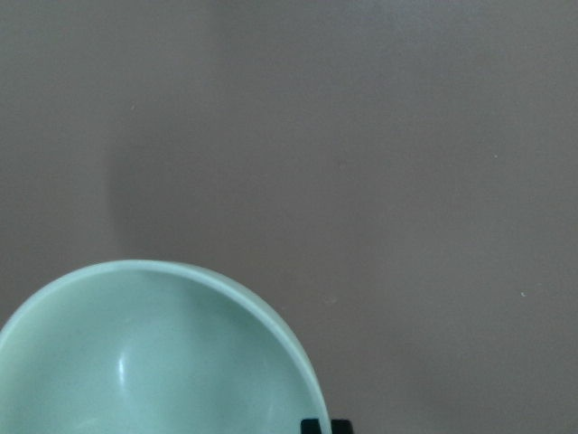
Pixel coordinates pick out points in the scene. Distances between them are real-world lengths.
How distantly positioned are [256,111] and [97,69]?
0.410ft

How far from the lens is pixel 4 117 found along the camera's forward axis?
1.066 ft

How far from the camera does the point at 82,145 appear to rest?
315mm

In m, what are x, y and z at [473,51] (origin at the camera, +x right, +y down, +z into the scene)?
(0.117, -0.104, 0.266)

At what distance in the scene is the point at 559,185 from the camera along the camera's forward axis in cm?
26.3

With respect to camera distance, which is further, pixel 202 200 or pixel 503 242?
pixel 202 200

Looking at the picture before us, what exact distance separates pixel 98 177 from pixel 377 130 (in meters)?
0.21

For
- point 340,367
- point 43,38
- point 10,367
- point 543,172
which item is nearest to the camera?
point 10,367

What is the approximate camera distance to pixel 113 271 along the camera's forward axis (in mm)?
198

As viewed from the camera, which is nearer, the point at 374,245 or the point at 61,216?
the point at 374,245

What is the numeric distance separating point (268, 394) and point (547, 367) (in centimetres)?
19.0

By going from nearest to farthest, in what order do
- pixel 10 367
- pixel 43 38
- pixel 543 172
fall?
pixel 10 367 < pixel 543 172 < pixel 43 38

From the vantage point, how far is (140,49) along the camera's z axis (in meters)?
0.30

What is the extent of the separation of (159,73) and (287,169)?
117 mm

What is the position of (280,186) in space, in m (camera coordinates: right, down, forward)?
(-0.007, -0.020, 0.293)

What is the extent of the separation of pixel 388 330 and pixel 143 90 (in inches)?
9.61

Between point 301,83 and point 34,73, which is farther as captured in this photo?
point 34,73

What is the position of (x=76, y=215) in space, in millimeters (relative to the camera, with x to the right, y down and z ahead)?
(-164, 0, 320)

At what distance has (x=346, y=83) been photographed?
28.0cm

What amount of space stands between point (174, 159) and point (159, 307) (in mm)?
132

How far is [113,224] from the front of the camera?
0.32 m

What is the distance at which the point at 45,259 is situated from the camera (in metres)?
0.33

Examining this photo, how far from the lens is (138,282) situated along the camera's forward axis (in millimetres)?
202
